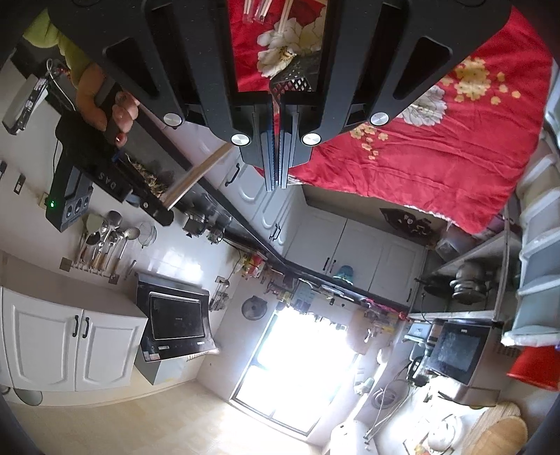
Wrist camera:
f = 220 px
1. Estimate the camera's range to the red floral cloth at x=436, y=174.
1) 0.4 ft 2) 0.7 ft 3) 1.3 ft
3) 1.3 ft
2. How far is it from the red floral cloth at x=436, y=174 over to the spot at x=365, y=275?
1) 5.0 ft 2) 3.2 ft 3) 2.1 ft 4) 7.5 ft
1) 5.0 ft
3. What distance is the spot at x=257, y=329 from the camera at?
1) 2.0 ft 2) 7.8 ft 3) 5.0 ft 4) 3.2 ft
2) 7.8 ft
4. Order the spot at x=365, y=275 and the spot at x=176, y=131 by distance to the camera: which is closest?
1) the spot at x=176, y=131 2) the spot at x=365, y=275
1) the spot at x=176, y=131
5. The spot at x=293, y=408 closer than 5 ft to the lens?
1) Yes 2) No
2) No
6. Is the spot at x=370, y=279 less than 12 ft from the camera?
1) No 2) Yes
2) Yes
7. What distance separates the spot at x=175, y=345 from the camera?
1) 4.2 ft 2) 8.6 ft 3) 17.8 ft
1) 4.2 ft
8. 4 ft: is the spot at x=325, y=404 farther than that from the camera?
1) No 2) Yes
2) Yes
